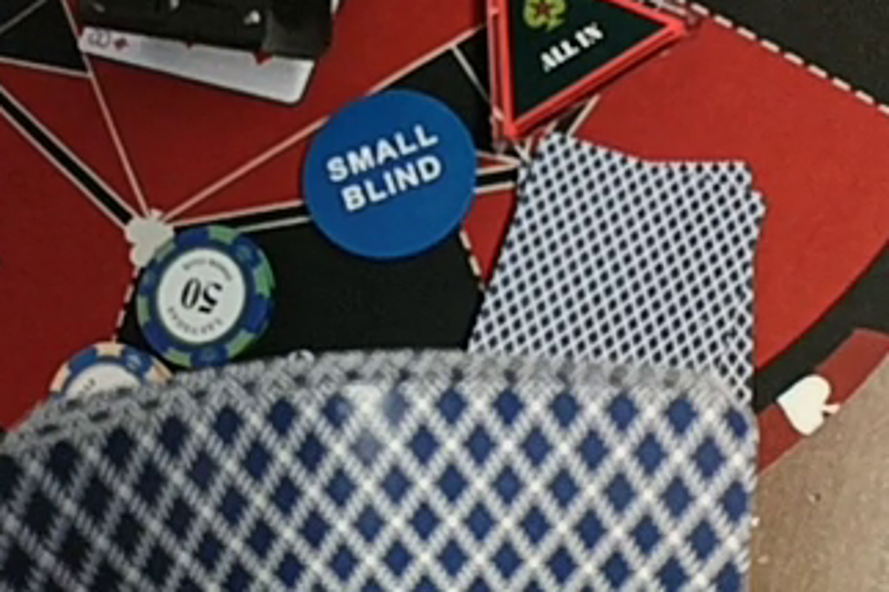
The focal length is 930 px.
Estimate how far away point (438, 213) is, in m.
0.246
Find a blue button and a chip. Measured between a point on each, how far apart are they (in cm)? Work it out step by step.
Blue button: at (389, 180), depth ~ 25.2 cm
Chip: at (210, 279), depth ~ 25.1 cm
Difference in the image plane ~ 5.6 cm
Depth difference = 25.2 - 25.1 = 0.1 cm
Distance = sqrt(difference in the image plane**2 + depth difference**2) = sqrt(5.6**2 + 0.1**2) = 5.6 cm
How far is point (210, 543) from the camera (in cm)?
6.3
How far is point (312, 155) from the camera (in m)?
0.260
